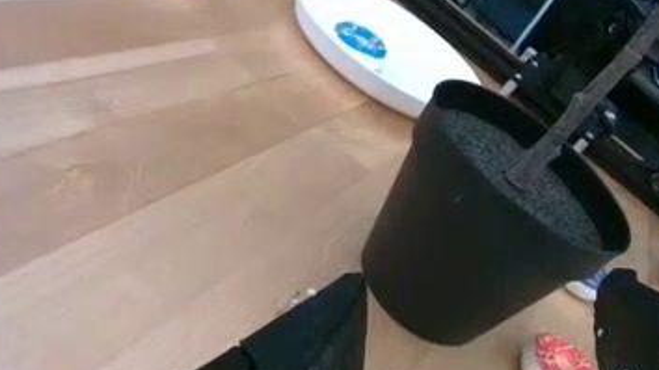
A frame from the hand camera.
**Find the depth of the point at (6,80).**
29.8 centimeters

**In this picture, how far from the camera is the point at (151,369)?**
22.6 centimeters

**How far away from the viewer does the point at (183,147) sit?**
32.7 centimeters

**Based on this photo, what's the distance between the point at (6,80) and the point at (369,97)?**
26.1 centimeters

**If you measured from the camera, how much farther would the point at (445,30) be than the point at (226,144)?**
38.5 centimeters

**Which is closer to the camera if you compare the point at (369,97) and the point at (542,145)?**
the point at (542,145)

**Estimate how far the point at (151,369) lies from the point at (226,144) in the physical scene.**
15.1 centimeters

